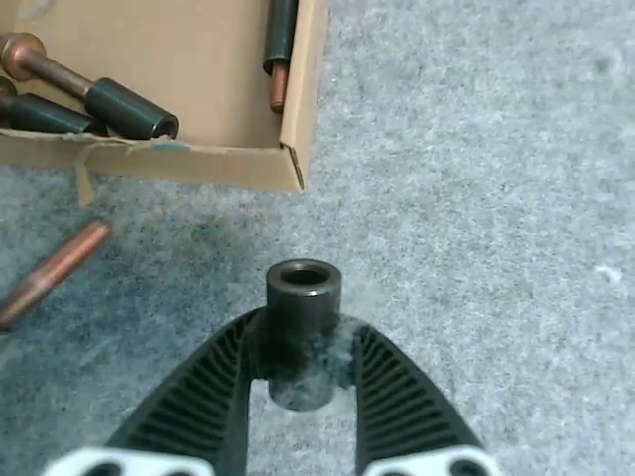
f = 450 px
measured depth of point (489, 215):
18.8 centimetres.
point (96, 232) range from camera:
18.6 centimetres.
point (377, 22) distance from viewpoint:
20.7 centimetres.
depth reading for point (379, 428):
8.7 centimetres.
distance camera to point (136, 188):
19.6 centimetres.
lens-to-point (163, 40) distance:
20.7 centimetres.
